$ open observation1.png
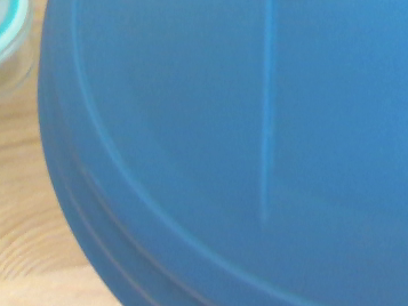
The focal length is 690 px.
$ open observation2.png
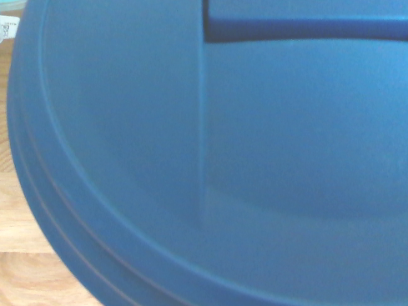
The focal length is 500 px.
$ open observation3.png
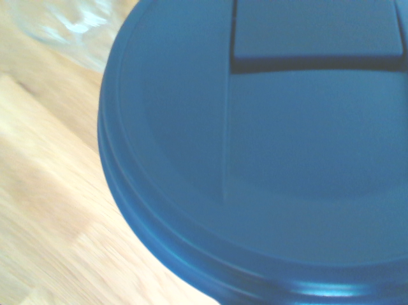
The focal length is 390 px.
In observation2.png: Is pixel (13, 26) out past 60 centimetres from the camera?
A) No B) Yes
A
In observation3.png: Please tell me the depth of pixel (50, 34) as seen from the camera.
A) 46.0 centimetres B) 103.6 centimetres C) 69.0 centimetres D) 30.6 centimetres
A
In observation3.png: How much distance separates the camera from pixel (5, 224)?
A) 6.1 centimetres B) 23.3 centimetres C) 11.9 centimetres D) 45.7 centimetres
D
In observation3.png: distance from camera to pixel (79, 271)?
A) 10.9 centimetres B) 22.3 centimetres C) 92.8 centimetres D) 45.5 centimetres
D
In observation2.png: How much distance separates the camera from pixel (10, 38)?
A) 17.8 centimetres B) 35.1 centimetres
B
